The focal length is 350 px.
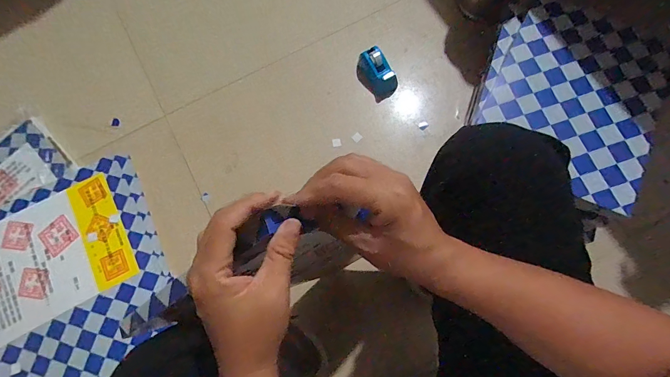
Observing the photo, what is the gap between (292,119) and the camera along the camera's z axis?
91.7 centimetres

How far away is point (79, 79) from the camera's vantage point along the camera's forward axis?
0.93 meters

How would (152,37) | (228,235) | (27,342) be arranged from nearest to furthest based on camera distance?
(228,235), (27,342), (152,37)

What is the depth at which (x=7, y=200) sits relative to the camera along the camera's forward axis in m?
0.83

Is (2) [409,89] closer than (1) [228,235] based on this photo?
No

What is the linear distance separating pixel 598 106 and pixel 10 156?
1318 millimetres

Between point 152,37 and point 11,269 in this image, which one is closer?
point 11,269

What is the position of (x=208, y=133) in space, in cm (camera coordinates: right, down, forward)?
(-32.3, -14.1, 88.5)

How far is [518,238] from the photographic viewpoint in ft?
1.30

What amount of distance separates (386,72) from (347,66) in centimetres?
12.0

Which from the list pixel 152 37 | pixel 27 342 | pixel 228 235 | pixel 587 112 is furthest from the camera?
pixel 152 37

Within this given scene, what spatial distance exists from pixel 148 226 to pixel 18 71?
57.2 centimetres

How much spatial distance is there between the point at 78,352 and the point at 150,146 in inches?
18.73

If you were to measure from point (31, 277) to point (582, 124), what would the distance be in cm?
119.8

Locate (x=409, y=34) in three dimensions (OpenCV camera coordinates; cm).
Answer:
(19.4, -40.1, 90.3)

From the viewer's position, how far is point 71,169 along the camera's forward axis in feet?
2.77

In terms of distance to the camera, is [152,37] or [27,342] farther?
[152,37]

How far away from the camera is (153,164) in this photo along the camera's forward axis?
0.84m

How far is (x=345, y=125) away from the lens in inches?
34.99

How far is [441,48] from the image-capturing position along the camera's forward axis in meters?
0.91

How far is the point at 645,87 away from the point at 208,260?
0.92m

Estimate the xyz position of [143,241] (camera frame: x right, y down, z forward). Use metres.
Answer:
(-0.435, 0.120, 0.788)

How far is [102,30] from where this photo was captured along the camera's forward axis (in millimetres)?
990
